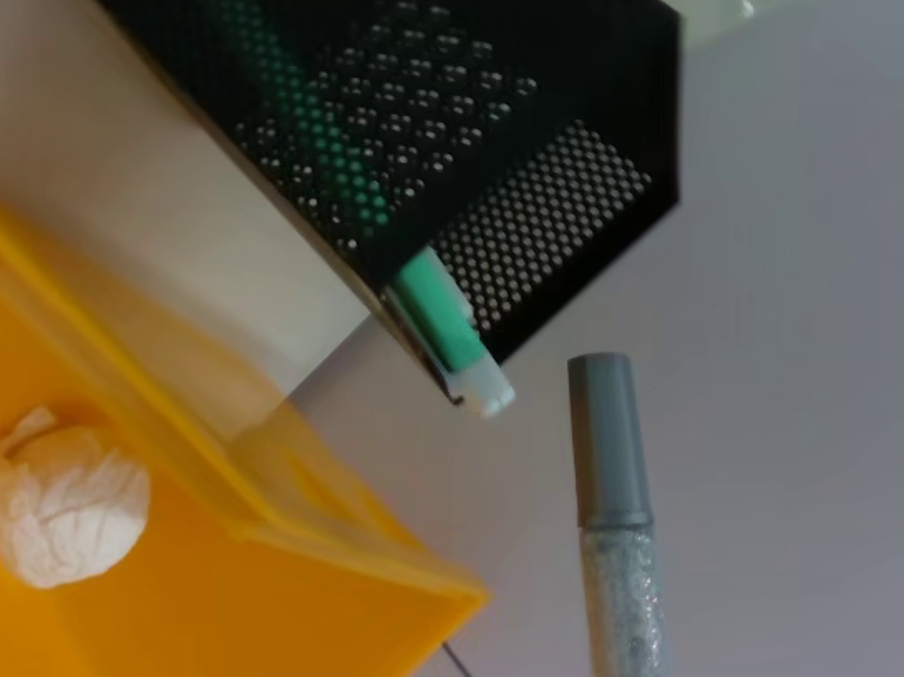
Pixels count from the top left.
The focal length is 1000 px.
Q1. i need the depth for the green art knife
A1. The z-distance from the camera to the green art knife is 0.216 m.

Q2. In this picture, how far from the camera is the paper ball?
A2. Seen from the camera, the paper ball lies at a depth of 0.298 m.

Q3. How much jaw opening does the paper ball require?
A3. The real width of the paper ball is roughly 0.052 m.

